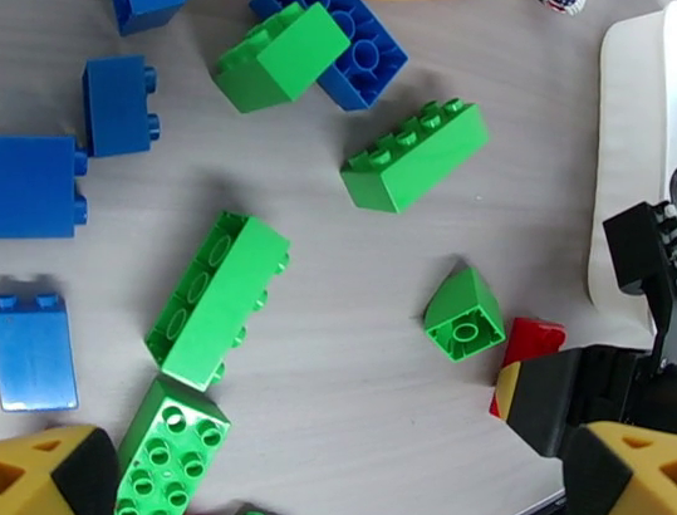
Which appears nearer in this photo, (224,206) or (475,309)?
(224,206)

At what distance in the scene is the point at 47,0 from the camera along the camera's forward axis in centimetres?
15.6

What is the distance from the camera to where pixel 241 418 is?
0.225m

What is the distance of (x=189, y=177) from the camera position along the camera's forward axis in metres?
0.199

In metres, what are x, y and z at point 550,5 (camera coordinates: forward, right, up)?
(0.285, 0.136, 0.156)

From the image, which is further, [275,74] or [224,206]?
[224,206]

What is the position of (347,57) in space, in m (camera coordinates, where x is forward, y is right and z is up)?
(0.203, 0.004, 0.080)

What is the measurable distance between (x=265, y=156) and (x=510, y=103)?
16.1 cm

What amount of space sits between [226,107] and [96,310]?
0.096 metres

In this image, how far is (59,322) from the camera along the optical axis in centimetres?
16.5

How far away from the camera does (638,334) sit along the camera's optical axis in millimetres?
429

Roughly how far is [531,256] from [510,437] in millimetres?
127

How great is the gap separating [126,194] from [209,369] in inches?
2.85

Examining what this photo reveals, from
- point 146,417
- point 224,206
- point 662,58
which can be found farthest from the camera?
point 662,58

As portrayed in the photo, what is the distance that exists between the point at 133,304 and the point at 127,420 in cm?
5.0

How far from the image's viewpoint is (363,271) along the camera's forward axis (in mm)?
250

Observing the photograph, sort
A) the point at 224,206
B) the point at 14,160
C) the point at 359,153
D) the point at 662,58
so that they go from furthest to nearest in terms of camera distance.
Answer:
1. the point at 662,58
2. the point at 359,153
3. the point at 224,206
4. the point at 14,160

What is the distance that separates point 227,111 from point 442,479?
0.813ft

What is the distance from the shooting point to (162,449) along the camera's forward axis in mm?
182

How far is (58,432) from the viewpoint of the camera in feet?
0.271

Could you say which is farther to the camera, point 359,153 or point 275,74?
point 359,153

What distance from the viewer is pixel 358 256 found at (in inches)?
9.75

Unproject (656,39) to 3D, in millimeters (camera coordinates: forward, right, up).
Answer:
(273, 210, 137)
